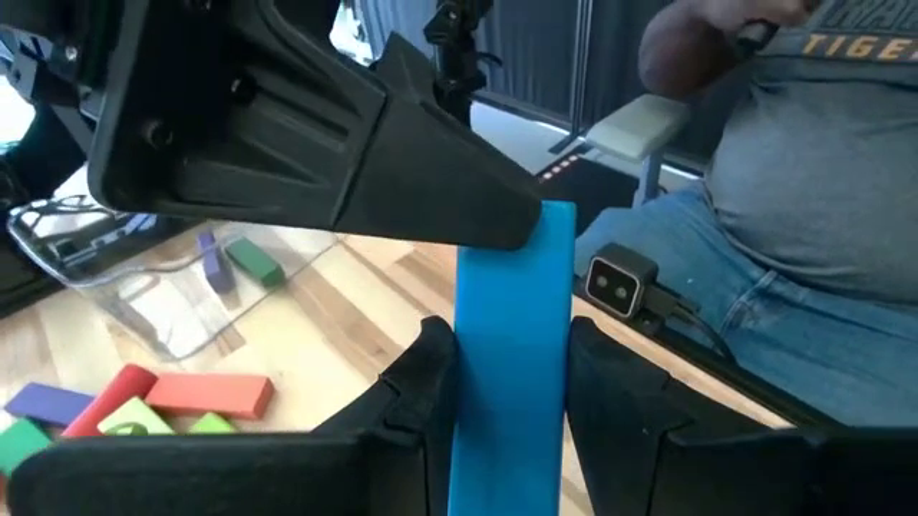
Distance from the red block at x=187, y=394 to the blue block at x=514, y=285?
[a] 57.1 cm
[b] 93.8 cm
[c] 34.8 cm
[c] 34.8 cm
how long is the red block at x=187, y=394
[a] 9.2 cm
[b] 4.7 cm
[a] 9.2 cm
